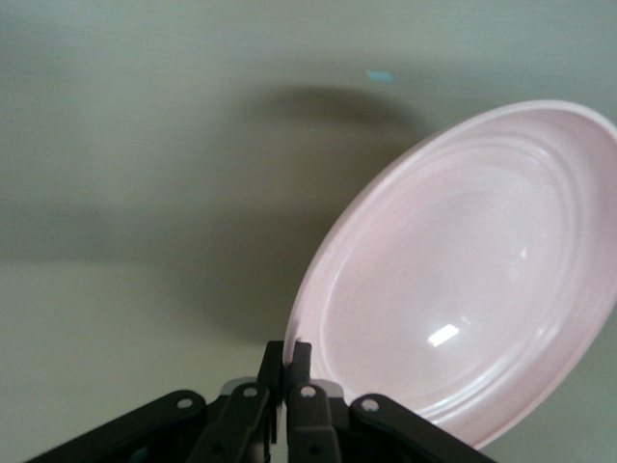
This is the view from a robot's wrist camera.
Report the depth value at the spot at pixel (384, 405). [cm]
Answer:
11.1 centimetres
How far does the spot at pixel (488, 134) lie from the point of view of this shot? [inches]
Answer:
6.2 inches
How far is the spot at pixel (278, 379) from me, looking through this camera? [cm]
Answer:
13.2 centimetres
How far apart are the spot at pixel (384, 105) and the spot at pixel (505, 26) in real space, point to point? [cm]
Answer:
8.5 centimetres
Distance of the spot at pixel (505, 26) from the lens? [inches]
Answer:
8.8 inches
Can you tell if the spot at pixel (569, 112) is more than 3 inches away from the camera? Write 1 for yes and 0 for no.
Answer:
1
